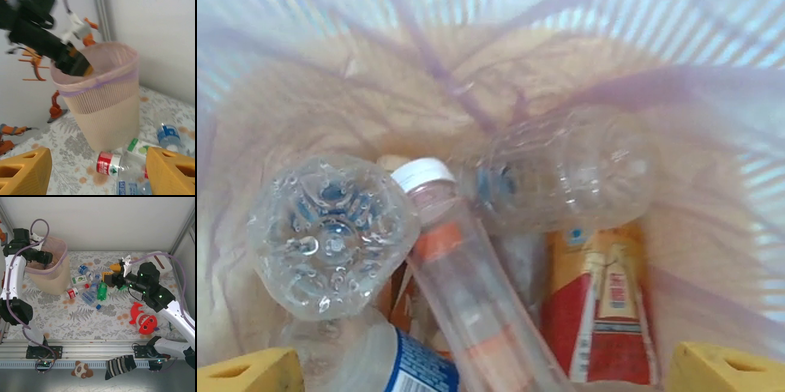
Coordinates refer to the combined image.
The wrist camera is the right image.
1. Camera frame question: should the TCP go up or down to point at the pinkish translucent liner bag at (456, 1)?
up
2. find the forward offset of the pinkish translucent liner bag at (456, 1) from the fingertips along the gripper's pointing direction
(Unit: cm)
13
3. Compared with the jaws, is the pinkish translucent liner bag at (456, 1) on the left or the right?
left
